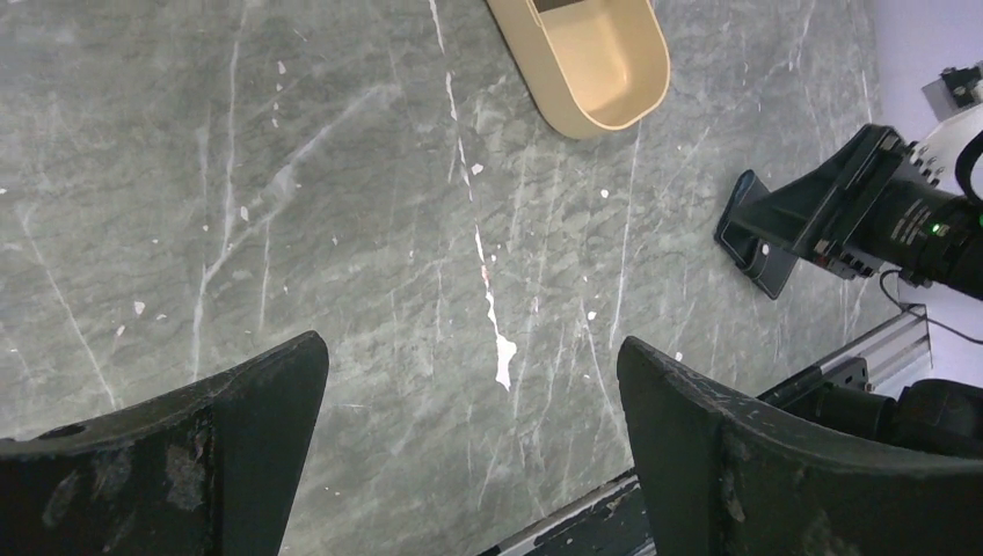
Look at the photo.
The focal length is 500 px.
Compute the lateral displacement of the tan tray @ column 588, row 46 from the center of the fingertips. A rough figure will do.
Answer:
0.08 metres right
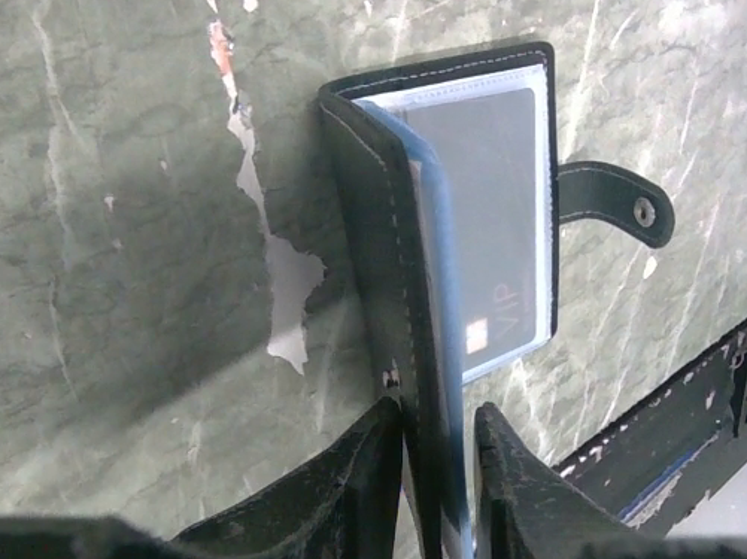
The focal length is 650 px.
Compute the lateral displacement of the black card holder @ column 594, row 191 from the center of the fingertips. A rough figure will do.
Answer:
0.05 metres right
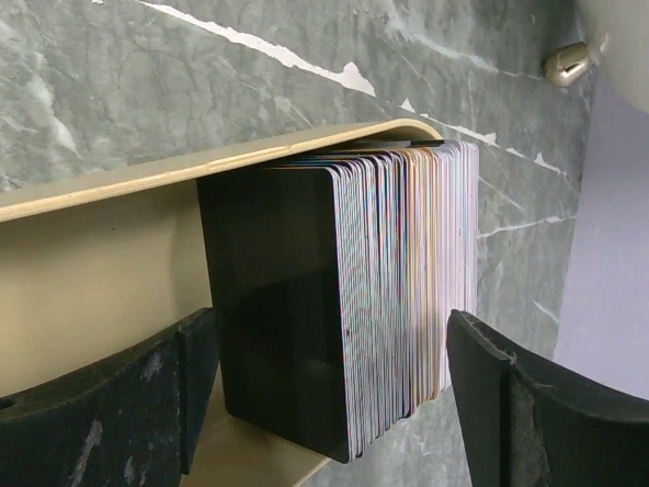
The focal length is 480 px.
Compute the lateral displacement of the tan tray @ column 36, row 274 from the center of the fingertips. A rough figure will do.
Answer:
0.07 metres left
